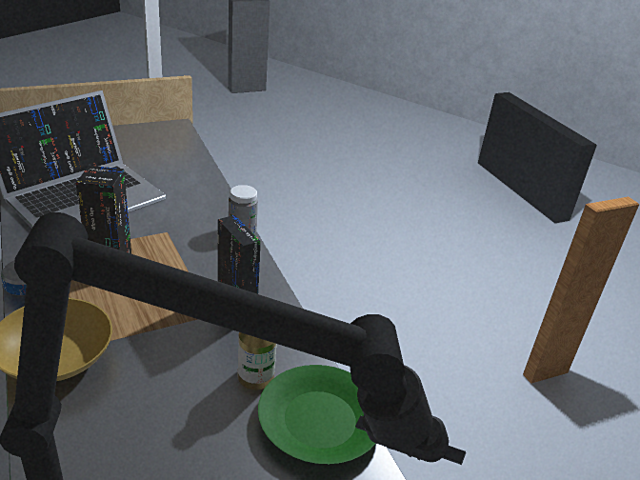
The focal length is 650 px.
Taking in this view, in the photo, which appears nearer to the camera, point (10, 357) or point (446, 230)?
point (10, 357)

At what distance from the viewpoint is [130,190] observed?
5.046ft

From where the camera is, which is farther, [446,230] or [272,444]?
[446,230]

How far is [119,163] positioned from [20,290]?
536 mm

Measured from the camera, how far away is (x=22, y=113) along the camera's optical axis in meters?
1.47

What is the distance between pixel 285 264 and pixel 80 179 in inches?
53.30

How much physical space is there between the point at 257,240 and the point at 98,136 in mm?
693

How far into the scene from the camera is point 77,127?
5.108 feet

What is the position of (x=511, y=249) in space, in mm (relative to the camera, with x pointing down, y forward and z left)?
(38, 2709, -793)

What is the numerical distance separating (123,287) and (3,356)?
0.58m

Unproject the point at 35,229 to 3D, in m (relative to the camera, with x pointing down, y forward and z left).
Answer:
(-0.010, 0.590, 0.263)

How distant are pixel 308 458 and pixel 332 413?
4.35 inches

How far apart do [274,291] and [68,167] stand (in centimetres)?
64.8

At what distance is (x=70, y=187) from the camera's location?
1.52m

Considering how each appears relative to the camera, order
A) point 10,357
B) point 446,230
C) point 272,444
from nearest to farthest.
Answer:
point 272,444
point 10,357
point 446,230

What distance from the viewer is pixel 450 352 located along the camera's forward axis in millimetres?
2153

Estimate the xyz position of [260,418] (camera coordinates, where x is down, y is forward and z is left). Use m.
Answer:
(0.274, 0.989, 0.091)

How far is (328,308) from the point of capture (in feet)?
7.50

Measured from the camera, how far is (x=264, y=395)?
1.03 metres

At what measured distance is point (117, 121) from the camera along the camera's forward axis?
1.85 metres

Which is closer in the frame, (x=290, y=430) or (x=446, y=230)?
(x=290, y=430)

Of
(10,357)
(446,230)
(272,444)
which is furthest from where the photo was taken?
(446,230)

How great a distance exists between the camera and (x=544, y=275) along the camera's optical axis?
2.57 meters
